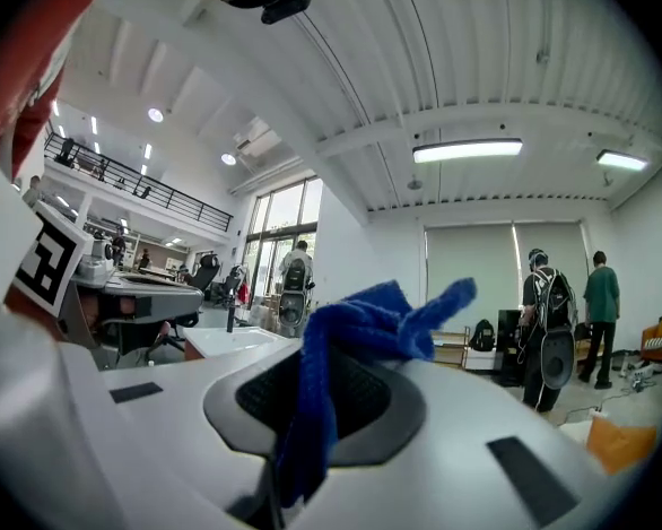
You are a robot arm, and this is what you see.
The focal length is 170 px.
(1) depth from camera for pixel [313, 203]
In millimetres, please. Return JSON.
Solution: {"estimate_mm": 4689}
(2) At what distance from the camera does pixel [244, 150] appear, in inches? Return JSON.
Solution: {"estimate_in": 182.5}
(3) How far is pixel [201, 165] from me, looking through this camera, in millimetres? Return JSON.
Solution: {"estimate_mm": 4952}
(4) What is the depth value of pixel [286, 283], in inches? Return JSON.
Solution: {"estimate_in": 88.8}
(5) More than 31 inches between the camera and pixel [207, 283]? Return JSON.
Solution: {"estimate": true}
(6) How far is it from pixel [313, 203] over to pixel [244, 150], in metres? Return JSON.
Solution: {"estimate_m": 3.136}
